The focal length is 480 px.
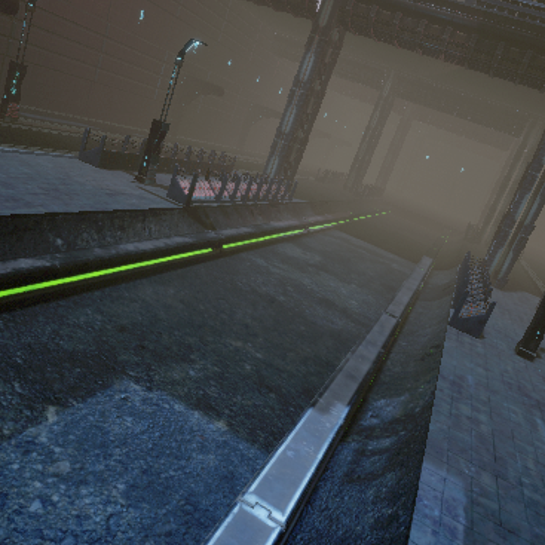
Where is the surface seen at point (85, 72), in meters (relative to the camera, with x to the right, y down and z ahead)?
(-11.31, -12.26, 29.25)

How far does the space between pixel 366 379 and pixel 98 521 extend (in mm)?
5914

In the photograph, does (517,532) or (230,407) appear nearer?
(517,532)

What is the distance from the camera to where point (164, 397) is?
8.60 metres

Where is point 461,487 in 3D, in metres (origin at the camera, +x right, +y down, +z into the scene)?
(2.82, 3.19, 7.03)

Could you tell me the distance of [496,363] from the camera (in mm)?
12952

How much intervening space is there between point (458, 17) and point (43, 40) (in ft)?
71.2

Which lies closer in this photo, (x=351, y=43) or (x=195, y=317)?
(x=195, y=317)

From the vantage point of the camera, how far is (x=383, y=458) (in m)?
8.32

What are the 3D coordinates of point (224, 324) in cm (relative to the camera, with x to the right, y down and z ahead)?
(-116, 128, 1213)

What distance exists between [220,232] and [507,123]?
33736 mm

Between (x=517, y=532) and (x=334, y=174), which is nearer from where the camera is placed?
(x=517, y=532)

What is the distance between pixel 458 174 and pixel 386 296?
65457 mm

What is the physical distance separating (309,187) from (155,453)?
3280 cm

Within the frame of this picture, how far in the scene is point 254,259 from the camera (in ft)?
60.1

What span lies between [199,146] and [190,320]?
2953 centimetres

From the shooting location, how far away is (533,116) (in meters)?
39.8

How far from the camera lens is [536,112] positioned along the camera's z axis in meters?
37.2

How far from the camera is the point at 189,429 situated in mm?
8012

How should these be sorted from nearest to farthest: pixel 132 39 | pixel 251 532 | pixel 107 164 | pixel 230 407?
pixel 251 532, pixel 230 407, pixel 107 164, pixel 132 39

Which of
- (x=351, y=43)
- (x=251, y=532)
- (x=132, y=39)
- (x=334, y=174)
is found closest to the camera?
(x=251, y=532)

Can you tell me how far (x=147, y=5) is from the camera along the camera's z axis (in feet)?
103

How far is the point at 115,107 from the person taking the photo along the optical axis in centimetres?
3290
